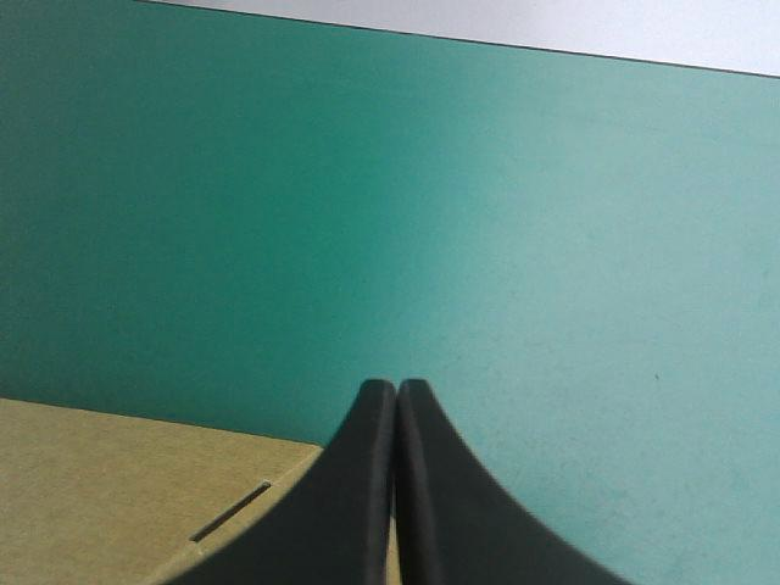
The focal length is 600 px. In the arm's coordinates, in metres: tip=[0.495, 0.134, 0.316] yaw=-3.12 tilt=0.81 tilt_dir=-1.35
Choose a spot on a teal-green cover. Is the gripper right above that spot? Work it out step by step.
Teal-green cover: pixel (261, 213)
Going straight down, the gripper lands at: (467, 497)
Offset right in the picture ~ -0.137 m
Offset up in the picture ~ 0.182 m
Picture right, in the arm's axes = (cos(yaw), sin(yaw)) = (cos(-3.12), sin(-3.12)) = (-1.000, -0.022)
Picture up, in the arm's axes = (-sin(yaw), cos(yaw)) = (0.022, -1.000)
Move = offset right * picture right + offset up * picture up = -0.137 * (-1.000, -0.022) + 0.182 * (0.022, -1.000) = (0.141, -0.179) m
Target = tip + move = (0.495, 0.134) + (0.141, -0.179) = (0.636, -0.045) m
Distance to move = sqrt(0.141**2 + (-0.179)**2) = 0.228 m
Lined up (within 0.02 m)? 0.228 >= 0.02, so no
